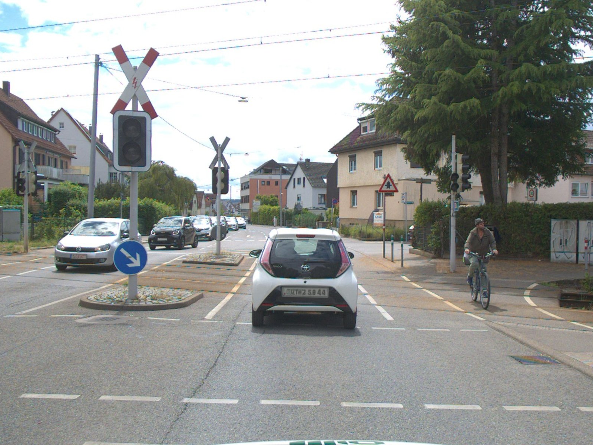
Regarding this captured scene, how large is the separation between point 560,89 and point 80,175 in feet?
169

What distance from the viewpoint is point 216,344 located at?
7.60m

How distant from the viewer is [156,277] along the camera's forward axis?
1616cm

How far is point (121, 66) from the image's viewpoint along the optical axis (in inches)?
412

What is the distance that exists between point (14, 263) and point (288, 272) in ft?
48.3

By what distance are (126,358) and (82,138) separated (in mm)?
72054

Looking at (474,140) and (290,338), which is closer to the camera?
(290,338)

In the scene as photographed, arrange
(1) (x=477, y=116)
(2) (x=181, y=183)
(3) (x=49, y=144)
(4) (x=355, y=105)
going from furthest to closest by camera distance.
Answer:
(2) (x=181, y=183) → (3) (x=49, y=144) → (4) (x=355, y=105) → (1) (x=477, y=116)

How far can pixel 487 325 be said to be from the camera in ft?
31.5

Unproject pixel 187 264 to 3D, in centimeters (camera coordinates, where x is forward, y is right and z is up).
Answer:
(2019, -367, -134)

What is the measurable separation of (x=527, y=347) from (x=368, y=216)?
131ft

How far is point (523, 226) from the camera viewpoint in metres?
20.8

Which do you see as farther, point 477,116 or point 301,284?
point 477,116

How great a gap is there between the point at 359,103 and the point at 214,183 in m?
6.36

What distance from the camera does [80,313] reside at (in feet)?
32.1

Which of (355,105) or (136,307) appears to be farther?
(355,105)

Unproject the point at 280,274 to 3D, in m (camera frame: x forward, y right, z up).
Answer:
(8.44, -0.23, -0.70)

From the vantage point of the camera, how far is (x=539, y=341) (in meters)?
8.09

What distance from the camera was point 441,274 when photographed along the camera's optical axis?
1776 centimetres

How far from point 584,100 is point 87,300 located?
16122 millimetres

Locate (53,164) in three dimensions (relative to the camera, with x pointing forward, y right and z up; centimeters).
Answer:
(5833, -2350, 538)

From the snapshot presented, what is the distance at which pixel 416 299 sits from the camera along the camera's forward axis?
1286 centimetres

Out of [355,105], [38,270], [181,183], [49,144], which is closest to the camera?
[38,270]
